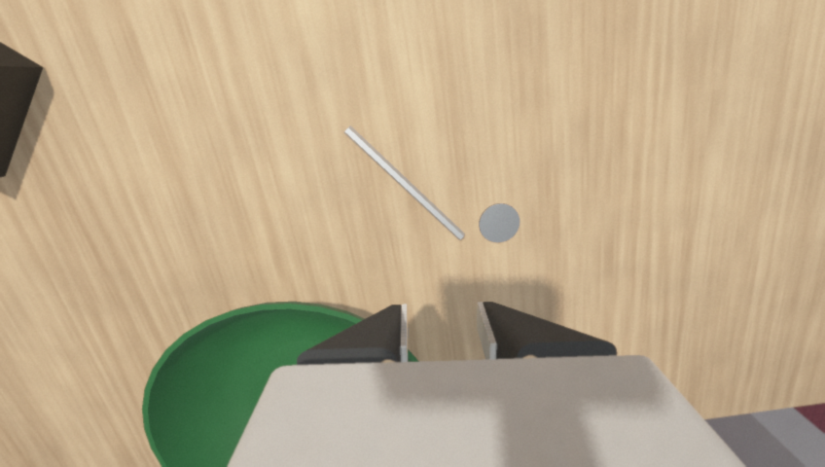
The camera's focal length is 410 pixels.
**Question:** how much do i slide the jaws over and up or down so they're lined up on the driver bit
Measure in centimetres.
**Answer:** left by 1.5 centimeters, then up by 3.5 centimeters

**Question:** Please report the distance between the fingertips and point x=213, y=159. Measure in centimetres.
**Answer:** approx. 14.3 centimeters

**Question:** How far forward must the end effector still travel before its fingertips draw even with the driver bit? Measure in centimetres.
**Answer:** approx. 7.4 centimeters

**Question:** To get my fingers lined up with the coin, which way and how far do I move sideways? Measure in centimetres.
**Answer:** right by 3.8 centimeters

